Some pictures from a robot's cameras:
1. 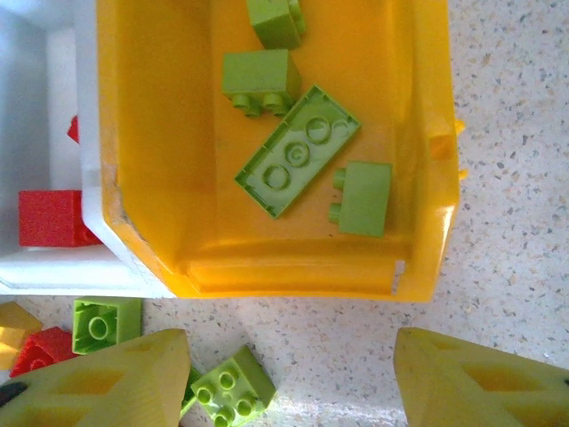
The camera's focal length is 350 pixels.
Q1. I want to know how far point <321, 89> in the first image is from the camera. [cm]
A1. 16.8

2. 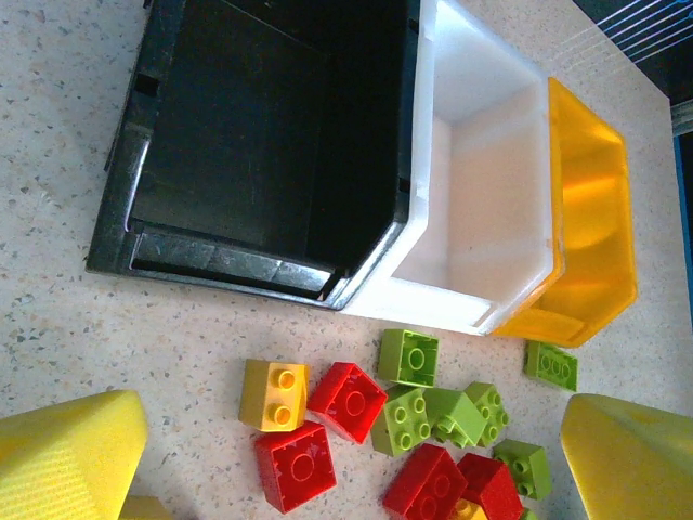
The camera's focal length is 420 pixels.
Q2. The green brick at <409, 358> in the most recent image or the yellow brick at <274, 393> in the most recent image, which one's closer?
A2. yellow brick

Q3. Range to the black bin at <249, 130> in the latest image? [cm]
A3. 23.9

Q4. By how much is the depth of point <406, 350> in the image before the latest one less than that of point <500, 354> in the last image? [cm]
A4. 25.7

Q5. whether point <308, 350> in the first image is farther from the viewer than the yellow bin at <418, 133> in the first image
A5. Yep

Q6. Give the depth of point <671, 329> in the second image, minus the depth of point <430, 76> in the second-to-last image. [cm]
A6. 45.4

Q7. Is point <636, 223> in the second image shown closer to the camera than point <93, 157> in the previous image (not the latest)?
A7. Nope

